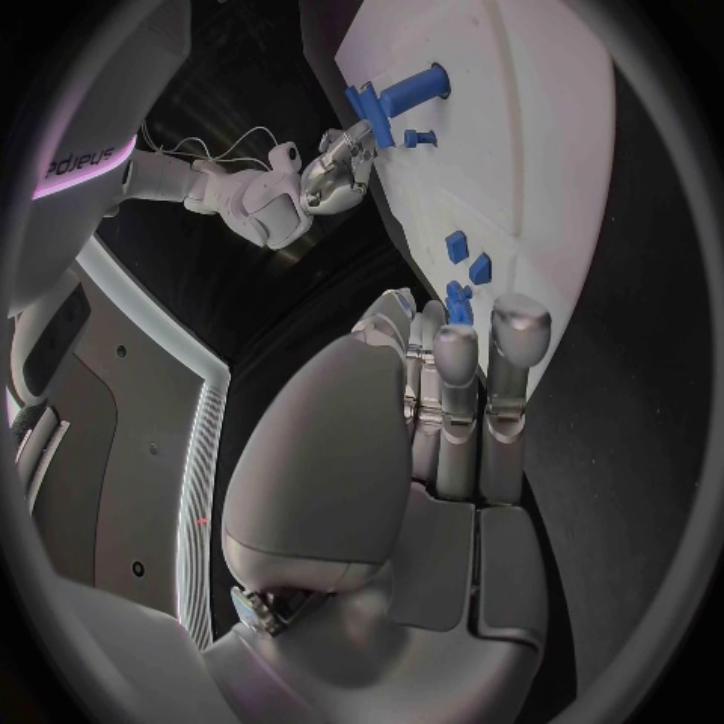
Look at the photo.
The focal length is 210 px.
[request] is the surface at 417,180 closer than 10 centimetres to the camera
Reply YES or NO.
[reply] NO
[request] whether the surface at 543,376 is farther from the viewer than the surface at 533,426
Reply YES or NO.
[reply] NO
[request] How far off is the surface at 189,285 from whoever took this picture (cm)? A rough figure will do. Write numbers in words.
[reply] Ninety-three centimetres
[request] How far is the surface at 317,284 to the surface at 189,285 (cm)? A rough figure will do. Write numbers in words.
[reply] Eighty-three centimetres
[request] Is the surface at 246,290 less than 70 centimetres away from where the picture was taken? Reply YES or NO.
[reply] NO
[request] The surface at 275,257 and the surface at 417,180: distance (cm)? A rough figure will do. Write numbers in words.
[reply] Eighty centimetres
[request] does the surface at 275,257 exceed 200 centimetres in distance from the camera
Reply YES or NO.
[reply] NO
